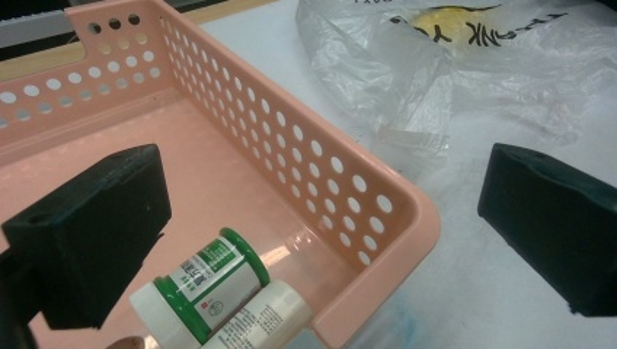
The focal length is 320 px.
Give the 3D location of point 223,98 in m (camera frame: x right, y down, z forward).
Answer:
(-0.061, -0.055, 0.224)

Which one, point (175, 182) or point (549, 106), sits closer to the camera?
point (175, 182)

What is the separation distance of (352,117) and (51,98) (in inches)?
9.72

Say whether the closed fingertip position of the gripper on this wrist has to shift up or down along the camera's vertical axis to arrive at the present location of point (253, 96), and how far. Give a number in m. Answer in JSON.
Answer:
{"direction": "up", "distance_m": 0.042}

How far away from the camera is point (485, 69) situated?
34.1cm

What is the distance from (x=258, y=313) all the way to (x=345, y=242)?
0.201 ft

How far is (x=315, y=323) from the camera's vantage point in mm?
92

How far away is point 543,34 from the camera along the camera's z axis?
39.8cm

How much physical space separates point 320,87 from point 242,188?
0.472 feet

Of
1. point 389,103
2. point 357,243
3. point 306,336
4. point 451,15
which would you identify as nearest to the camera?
point 306,336

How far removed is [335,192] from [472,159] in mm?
148

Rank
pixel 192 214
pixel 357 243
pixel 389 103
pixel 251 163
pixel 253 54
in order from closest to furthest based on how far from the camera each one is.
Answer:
pixel 357 243 → pixel 192 214 → pixel 251 163 → pixel 389 103 → pixel 253 54

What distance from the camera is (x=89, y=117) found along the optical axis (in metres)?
0.270

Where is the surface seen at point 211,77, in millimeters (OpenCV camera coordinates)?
(-69, -69, 224)

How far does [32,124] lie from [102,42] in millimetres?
85

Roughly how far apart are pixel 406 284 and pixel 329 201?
2.71 inches

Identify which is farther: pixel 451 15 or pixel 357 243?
pixel 451 15

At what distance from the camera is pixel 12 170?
234 mm

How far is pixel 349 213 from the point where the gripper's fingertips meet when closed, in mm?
61

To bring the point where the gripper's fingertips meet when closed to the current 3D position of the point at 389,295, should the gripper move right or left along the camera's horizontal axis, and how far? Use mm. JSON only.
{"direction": "right", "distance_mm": 20}

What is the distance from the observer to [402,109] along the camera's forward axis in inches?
11.51

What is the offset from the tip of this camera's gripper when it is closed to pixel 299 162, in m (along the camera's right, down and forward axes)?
(-0.010, -0.002, 0.071)

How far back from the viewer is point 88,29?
0.241 meters

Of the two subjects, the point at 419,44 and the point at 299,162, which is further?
the point at 419,44

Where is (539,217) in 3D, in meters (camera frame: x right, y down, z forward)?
(0.049, 0.009, 0.066)

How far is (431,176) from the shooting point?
0.786 feet

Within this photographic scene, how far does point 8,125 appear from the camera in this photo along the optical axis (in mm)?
241
